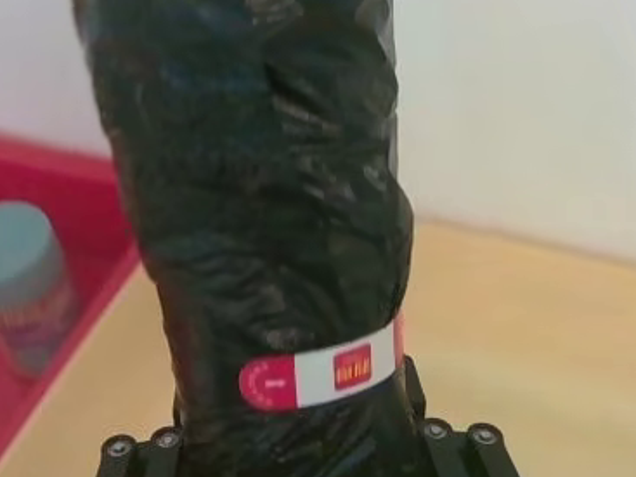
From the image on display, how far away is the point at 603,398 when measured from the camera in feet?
1.039

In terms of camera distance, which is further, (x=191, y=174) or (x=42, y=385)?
(x=42, y=385)

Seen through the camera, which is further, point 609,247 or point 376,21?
point 609,247

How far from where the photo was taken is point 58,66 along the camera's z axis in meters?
0.327

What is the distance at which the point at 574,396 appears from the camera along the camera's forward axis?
0.319 meters

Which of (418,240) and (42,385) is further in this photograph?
(418,240)

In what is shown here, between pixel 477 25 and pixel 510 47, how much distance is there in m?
0.014

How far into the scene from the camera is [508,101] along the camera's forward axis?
0.853 ft

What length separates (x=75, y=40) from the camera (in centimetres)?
31.2

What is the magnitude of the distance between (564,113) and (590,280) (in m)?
0.072

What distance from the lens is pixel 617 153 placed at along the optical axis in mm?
260

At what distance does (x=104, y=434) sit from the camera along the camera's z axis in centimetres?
27.4

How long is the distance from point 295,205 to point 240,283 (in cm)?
1.6

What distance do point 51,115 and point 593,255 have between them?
0.273 metres

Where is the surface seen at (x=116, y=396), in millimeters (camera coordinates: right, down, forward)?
(-85, 67, 280)

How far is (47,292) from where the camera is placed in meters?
0.295

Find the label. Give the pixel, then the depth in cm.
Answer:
(319, 372), 11.3 cm

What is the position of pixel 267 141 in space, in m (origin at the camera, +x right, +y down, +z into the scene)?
(-0.007, -0.013, 0.094)
